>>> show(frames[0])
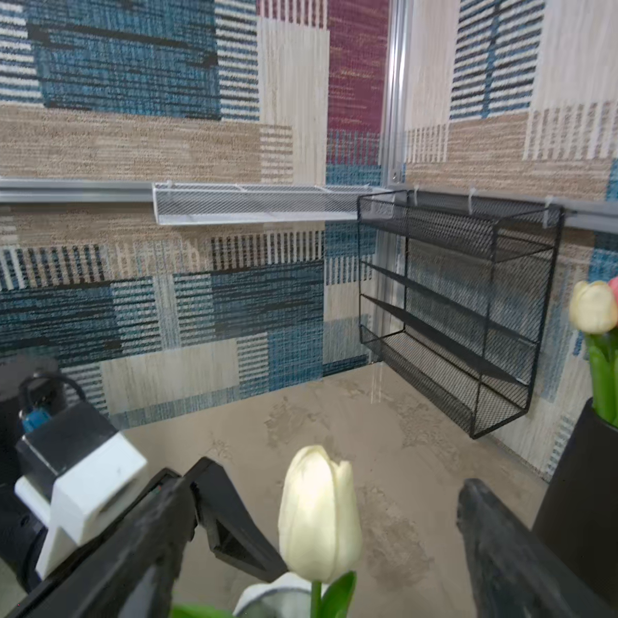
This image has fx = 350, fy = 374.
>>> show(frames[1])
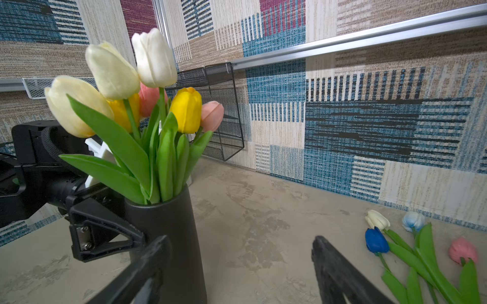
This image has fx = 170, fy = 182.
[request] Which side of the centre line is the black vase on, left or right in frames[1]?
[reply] left
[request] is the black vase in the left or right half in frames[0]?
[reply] right
